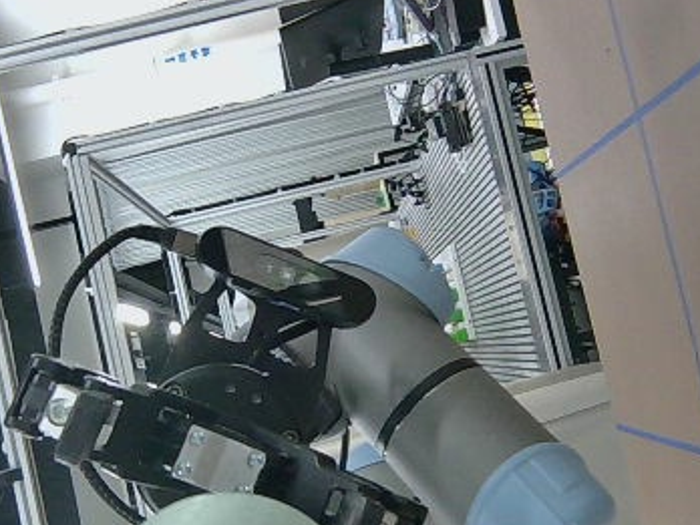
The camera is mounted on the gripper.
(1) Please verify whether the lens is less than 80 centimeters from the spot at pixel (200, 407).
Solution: Yes
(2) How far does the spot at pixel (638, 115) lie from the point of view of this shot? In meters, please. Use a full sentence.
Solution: From the lens, the spot at pixel (638, 115) is about 0.938 meters away.
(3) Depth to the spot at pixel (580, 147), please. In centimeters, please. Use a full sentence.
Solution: The distance from the camera to the spot at pixel (580, 147) is 111.6 centimeters.
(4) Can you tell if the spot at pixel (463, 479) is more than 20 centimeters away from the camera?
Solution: Yes
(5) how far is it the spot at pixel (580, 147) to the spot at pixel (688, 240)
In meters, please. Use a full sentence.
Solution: The distance of the spot at pixel (580, 147) from the spot at pixel (688, 240) is about 0.256 meters.
